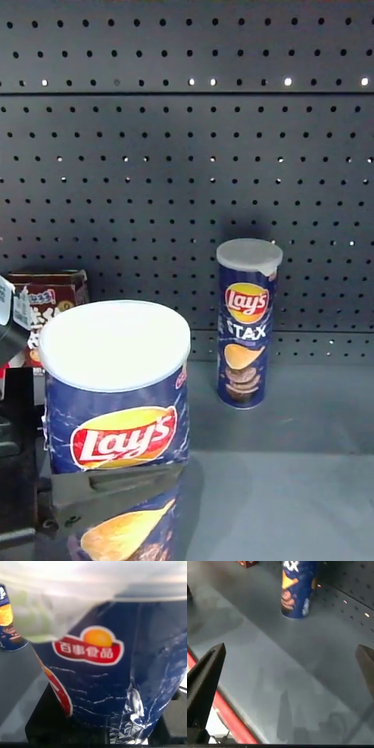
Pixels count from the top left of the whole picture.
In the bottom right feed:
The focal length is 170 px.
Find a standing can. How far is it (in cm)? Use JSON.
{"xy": [297, 587], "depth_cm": 29.9}
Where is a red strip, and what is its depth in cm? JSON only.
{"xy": [191, 659], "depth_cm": 32.2}
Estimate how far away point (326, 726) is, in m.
0.263
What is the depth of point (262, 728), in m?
0.257
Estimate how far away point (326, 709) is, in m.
0.277
